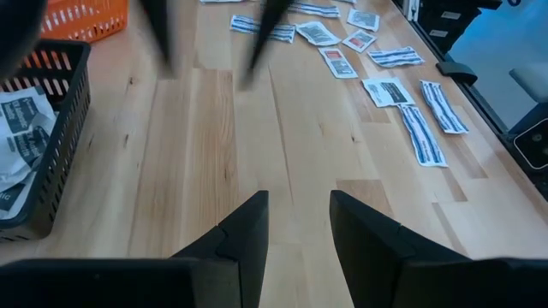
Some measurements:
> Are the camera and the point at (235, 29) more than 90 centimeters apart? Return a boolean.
False
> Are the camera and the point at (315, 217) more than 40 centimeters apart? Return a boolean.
False
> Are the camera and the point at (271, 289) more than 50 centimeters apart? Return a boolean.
False
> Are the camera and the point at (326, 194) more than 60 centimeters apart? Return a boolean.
False
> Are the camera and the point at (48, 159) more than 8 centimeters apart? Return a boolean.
True
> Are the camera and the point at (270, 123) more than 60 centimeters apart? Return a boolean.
False
